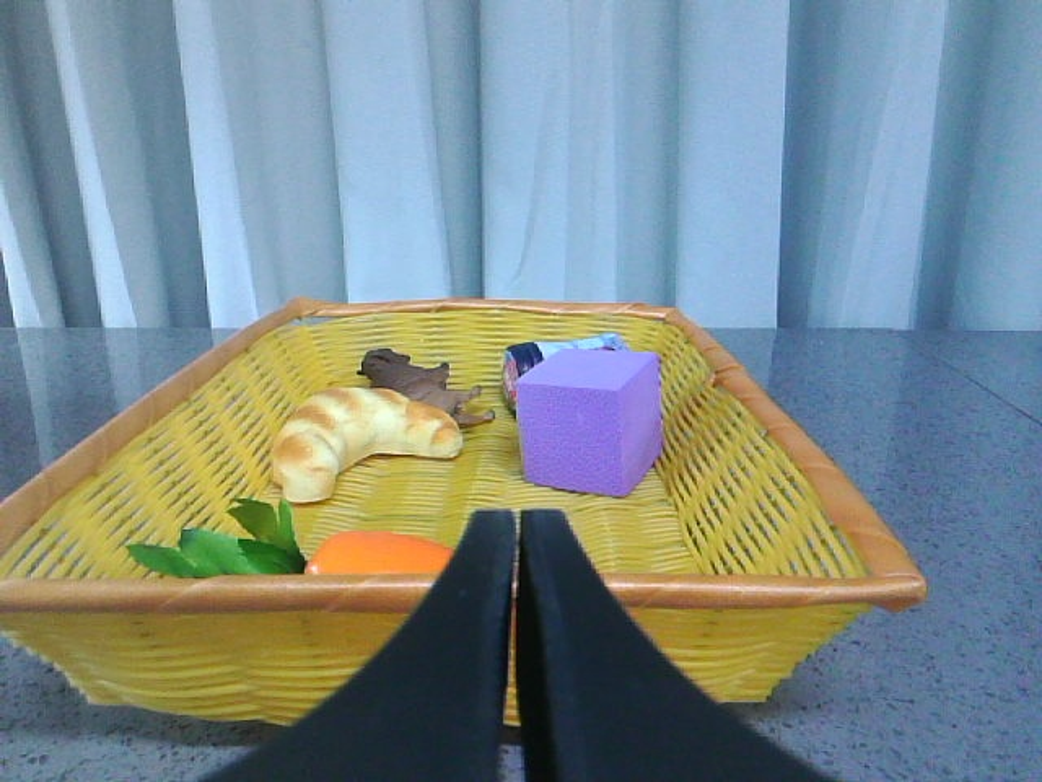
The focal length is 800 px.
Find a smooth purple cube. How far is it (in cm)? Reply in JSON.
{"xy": [588, 403], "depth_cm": 40.3}
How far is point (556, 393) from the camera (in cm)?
41.0
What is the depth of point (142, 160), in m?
0.74
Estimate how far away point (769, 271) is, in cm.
73.7
